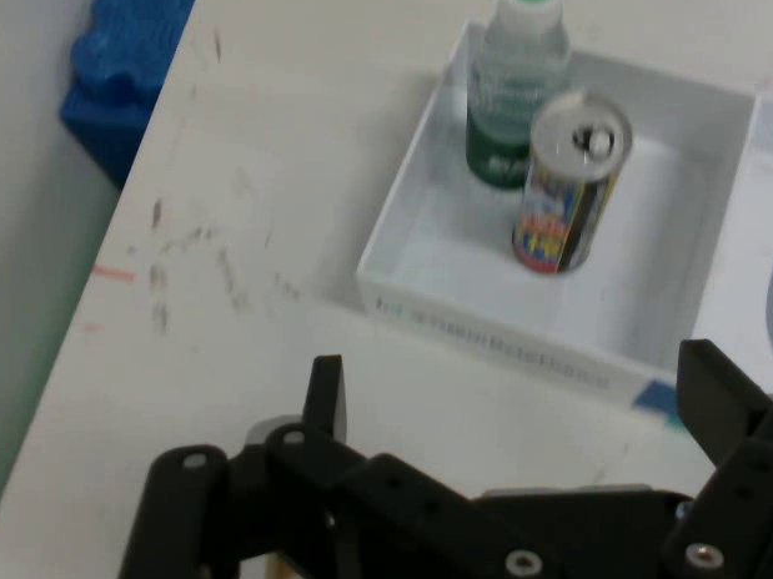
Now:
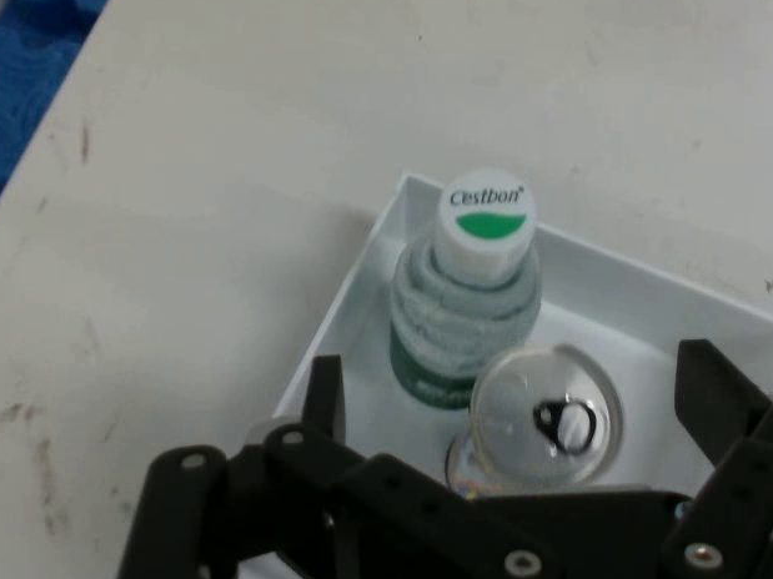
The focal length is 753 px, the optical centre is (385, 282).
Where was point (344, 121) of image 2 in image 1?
[411, 10]
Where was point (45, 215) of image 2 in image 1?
[196, 100]
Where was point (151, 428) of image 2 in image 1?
[296, 236]
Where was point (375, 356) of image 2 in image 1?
[453, 174]
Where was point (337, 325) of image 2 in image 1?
[426, 139]
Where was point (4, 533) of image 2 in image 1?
[204, 310]
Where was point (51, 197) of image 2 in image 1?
[199, 88]
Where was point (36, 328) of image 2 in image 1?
[204, 177]
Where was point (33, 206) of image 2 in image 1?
[186, 95]
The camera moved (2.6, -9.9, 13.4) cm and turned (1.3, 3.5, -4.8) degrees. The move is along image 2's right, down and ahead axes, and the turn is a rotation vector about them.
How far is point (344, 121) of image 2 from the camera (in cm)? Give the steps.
In image 1: (411, 10)
Lens distortion: small
Corrected for the turn = (411, 10) rotated by (-1.3, -3.5, 4.8) degrees = (387, 31)
Disparity in y = 31 - 121 = -90 px
Pixels from centre = 31 - 282 = -251 px
Depth = (focal length * move down - pixels from centre * move ahead) / disparity = (753 * (-9.9) - (-251) * 13.4) / (-90) = (-7454.7 - (-3363.4)) / (-90) = -4091.3 / (-90) = 45.5 cm
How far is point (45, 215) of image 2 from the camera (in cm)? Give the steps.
In image 1: (196, 100)
Lens distortion: small
Corrected for the turn = (196, 100) rotated by (-1.3, -3.5, 4.8) degrees = (163, 98)
Disparity in x = 163 - 45 = 118 px
Pixels from centre = 163 - 385 = -222 px
Depth = (focal length * move right - pixels from centre * move ahead) / disparity = (753 * 2.6 - (-222) * 13.4) / 118 = (1957.8 - (-2974.8)) / 118 = 4932.6 / 118 = 41.8 cm
